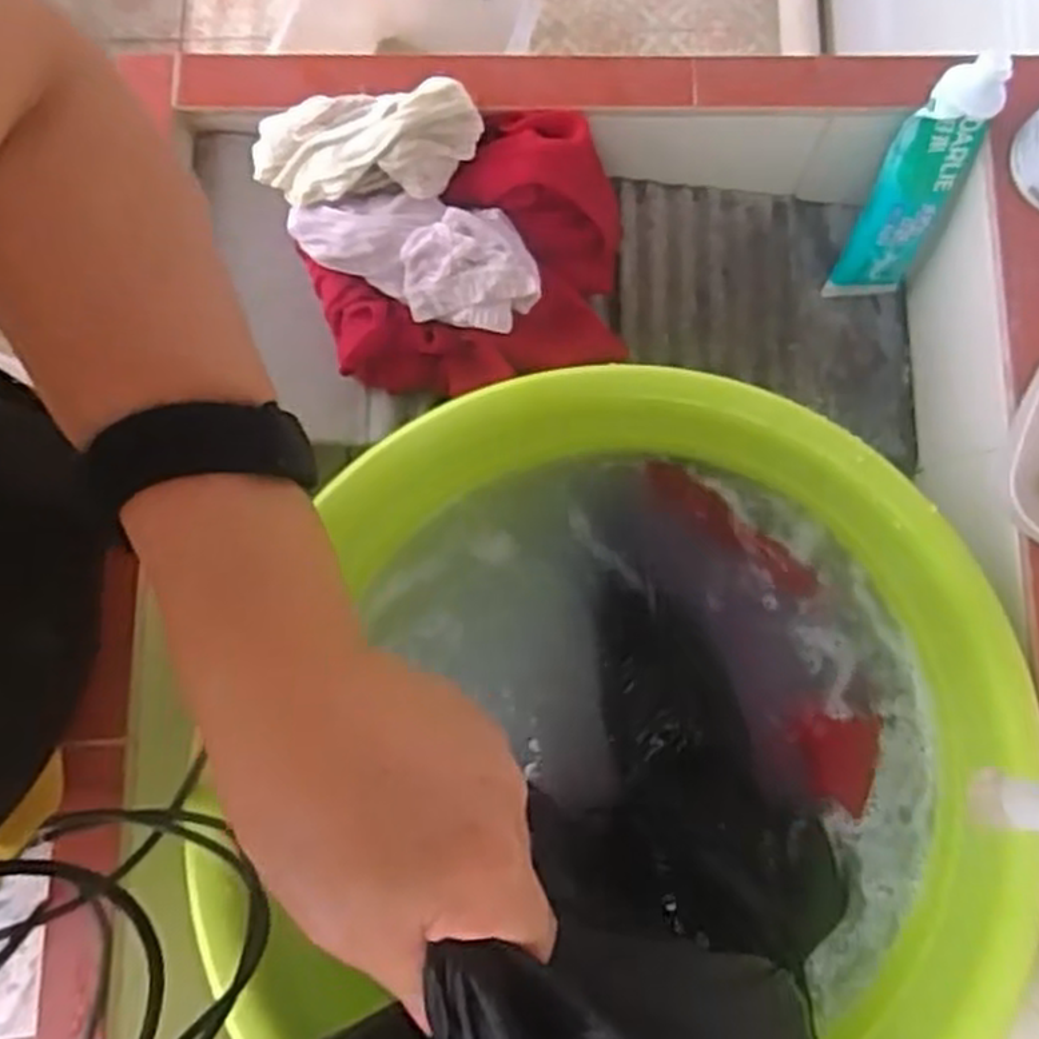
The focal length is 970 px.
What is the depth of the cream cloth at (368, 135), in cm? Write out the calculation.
Edges: (252, 148), (483, 133)
Physical size ≈ 12.5 cm
Size in pixels = √((483 − 252)² + (148 − 133)²) = 231 px
Distance from the camera = focal length × physical size ÷ size in pixels = 970 × 12.5 ÷ 231 = 52.5 cm
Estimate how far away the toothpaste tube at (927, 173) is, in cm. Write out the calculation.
Edges: (986, 52), (855, 294)
Physical size ≈ 17.4 cm
Size in pixels = √((986 − 855)² + (294 − 52)²) = 275 px
Distance from the camera = focal length × physical size ÷ size in pixels = 970 × 17.4 ÷ 275 = 61.4 cm
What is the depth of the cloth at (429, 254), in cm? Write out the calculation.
Edges: (287, 230), (540, 275)
Physical size ≈ 14.4 cm
Size in pixels = √((540 − 287)² + (275 − 230)²) = 257 px
Distance from the camera = focal length × physical size ÷ size in pixels = 970 × 14.4 ÷ 257 = 54.4 cm
